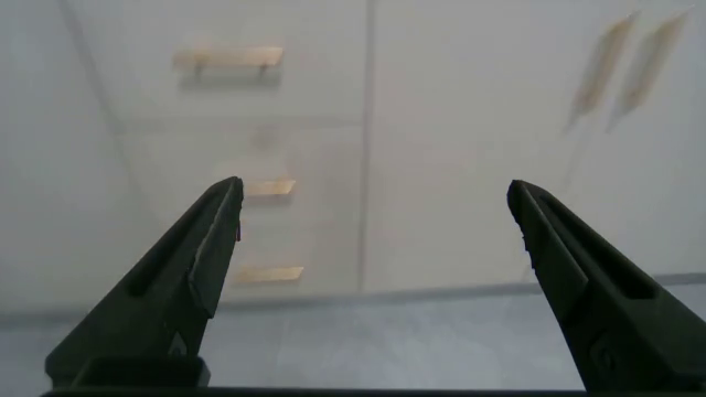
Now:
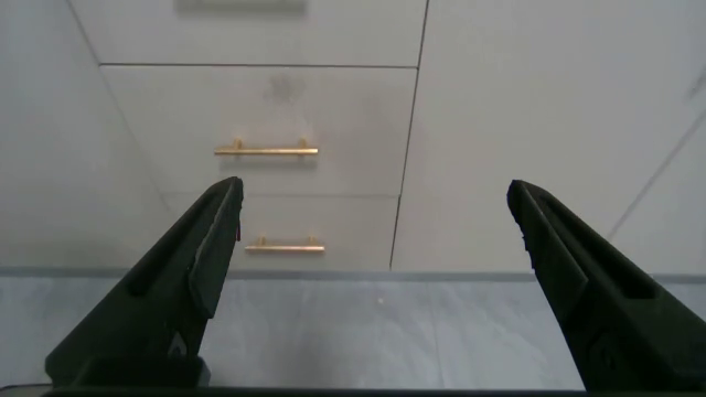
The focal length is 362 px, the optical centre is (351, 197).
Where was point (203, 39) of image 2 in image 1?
[200, 104]
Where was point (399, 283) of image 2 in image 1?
[368, 308]
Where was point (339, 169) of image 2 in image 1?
[309, 203]
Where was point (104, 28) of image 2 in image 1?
[122, 98]
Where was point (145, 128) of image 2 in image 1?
[146, 176]
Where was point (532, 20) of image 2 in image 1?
[443, 85]
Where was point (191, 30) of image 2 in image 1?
[191, 98]
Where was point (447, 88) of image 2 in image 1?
[389, 135]
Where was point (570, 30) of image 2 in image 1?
[471, 91]
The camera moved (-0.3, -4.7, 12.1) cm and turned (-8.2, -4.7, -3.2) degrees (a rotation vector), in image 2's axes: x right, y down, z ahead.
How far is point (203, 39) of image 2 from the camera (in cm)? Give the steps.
Match in image 1: (200, 104)
Lens distortion: small
With the camera's turn undone = (200, 104) rotated by (8.2, 4.7, 3.2) degrees = (234, 42)
Shift in x = 234 - 203 = 31 px
Pixels from centre = 234 - 351 = -117 px
Depth = (focal length × move right - pixels from centre × move ahead) / shift = (362 × (-0.3) - (-117) × 12.1) / 31 = (-108.6 - (-1415.7)) / 31 = 1307.1 / 31 = 42.2 cm
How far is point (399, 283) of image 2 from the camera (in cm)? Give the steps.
Match in image 1: (368, 308)
Lens distortion: small
With the camera's turn undone = (368, 308) rotated by (8.2, 4.7, 3.2) degrees = (392, 255)
Shift in y = 255 - 283 = -28 px
Pixels from centre = 255 - 197 = 58 px
Depth = (focal length × move down - pixels from centre × move ahead) / shift = (362 × (-4.7) - 58 × 12.1) / (-28) = (-1701.4 - 701.8) / (-28) = -2403.2 / (-28) = 85.8 cm
